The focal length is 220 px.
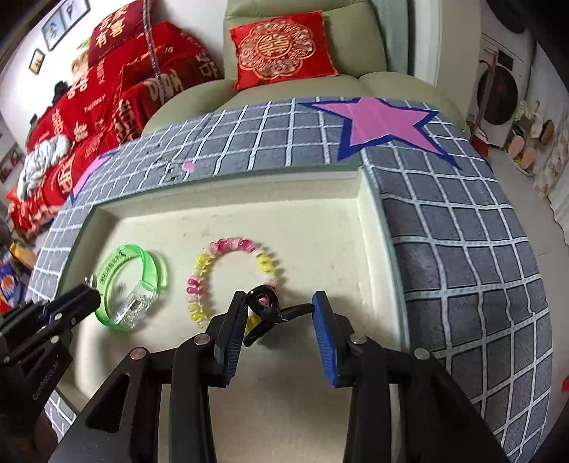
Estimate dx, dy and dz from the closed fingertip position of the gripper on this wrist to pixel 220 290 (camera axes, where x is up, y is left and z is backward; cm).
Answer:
(0.4, 4.1, -1.4)

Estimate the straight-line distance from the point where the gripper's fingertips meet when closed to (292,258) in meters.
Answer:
0.035

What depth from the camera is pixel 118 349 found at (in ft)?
0.415

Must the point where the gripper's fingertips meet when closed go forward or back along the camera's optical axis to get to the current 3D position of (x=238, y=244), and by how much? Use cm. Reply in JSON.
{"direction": "forward", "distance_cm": 2.6}

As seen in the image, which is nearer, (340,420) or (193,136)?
(340,420)

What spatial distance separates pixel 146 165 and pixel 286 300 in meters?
0.285

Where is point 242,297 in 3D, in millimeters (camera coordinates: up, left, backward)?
(-27, 18, -107)

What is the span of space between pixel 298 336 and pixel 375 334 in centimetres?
4.6

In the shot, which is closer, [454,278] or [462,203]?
[454,278]

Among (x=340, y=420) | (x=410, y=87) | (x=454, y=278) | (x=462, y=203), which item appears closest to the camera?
(x=340, y=420)

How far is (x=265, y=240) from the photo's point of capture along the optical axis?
0.161 meters

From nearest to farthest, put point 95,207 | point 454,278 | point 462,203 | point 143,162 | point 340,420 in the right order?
point 340,420 < point 454,278 < point 462,203 < point 95,207 < point 143,162

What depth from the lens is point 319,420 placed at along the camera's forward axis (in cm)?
9.3

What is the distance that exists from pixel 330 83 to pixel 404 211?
2.149ft

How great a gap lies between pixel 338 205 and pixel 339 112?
0.598 ft

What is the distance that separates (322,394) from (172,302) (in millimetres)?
120

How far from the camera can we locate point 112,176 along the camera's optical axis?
0.288 meters

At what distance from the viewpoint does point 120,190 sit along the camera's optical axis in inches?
9.93

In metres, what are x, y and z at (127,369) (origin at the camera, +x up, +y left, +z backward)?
(-0.043, 0.052, -0.052)

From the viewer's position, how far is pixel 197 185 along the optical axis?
170 millimetres

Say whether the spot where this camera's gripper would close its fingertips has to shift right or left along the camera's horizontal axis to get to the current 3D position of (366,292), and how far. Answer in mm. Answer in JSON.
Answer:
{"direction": "right", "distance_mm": 55}

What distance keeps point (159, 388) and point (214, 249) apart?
0.354ft

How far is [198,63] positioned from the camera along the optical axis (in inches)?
36.75

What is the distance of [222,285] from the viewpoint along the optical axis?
14.5 centimetres

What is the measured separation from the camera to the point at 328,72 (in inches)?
24.38

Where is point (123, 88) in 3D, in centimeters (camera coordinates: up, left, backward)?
(67.4, 67.7, -58.8)

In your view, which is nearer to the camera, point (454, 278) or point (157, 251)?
point (454, 278)
